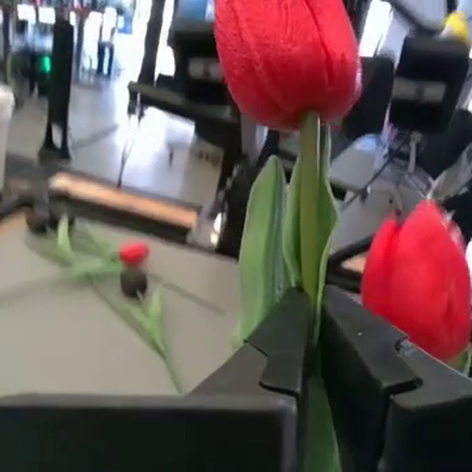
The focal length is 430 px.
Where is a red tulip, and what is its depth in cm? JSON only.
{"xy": [287, 47], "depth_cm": 9.6}
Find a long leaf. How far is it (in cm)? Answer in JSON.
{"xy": [264, 282], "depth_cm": 11.8}
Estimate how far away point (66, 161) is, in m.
3.094
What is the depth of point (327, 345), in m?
0.093
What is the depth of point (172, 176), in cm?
343.0
